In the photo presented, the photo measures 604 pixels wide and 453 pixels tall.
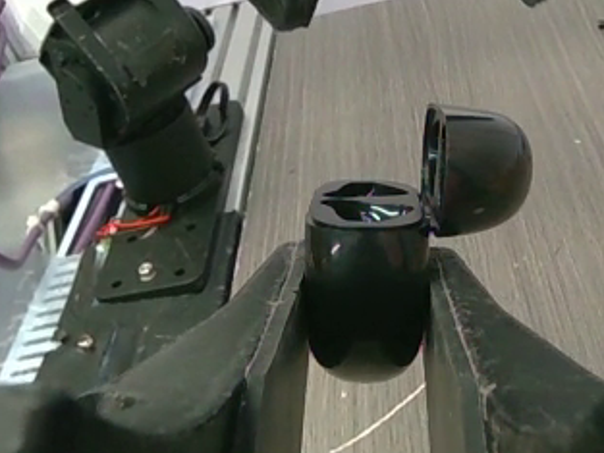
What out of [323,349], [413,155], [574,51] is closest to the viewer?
[323,349]

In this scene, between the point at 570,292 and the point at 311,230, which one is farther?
the point at 570,292

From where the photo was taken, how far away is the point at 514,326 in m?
0.098

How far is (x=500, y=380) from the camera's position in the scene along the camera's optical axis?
0.080m

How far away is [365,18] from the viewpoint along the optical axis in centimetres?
66.4

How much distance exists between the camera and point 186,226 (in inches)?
19.21

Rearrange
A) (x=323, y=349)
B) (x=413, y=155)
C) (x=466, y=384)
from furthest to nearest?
(x=413, y=155)
(x=323, y=349)
(x=466, y=384)

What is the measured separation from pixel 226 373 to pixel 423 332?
0.154 ft

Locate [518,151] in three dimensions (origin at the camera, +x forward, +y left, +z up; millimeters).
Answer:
(121, -35, 12)

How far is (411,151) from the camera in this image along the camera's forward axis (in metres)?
0.496

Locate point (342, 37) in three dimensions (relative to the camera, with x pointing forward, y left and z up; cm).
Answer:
(64.7, -3.5, 16.4)

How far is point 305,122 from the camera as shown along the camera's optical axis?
0.562m

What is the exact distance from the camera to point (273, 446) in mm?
97

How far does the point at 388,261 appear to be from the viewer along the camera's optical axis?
0.114 meters

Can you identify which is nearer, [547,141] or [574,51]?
[547,141]

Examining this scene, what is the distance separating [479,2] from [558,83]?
0.155m

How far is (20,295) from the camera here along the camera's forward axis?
50.0 cm

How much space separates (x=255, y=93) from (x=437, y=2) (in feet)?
0.600

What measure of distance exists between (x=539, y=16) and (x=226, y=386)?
1.863ft

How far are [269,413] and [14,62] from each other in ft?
2.591

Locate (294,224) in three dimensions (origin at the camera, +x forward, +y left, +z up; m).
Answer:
(0.476, 0.004, 0.002)

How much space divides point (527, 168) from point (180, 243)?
370 millimetres
